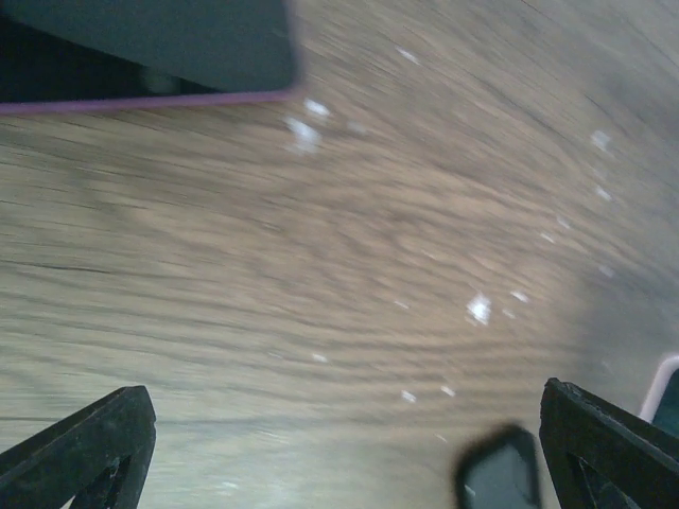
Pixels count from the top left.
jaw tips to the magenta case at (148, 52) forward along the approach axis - 11.3 cm
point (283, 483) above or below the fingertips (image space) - below
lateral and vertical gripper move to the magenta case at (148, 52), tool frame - 7.9 cm to the left / 7.7 cm up
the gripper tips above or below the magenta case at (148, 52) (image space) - below
